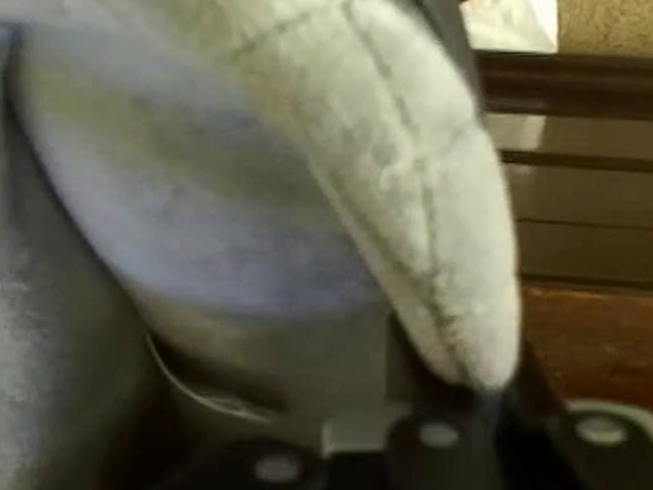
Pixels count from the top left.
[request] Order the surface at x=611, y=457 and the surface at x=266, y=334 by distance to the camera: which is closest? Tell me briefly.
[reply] The surface at x=611, y=457 is closest.
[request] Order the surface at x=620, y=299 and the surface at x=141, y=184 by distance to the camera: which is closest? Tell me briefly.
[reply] The surface at x=141, y=184 is closest.
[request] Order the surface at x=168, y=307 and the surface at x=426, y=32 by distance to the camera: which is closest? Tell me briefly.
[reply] The surface at x=426, y=32 is closest.
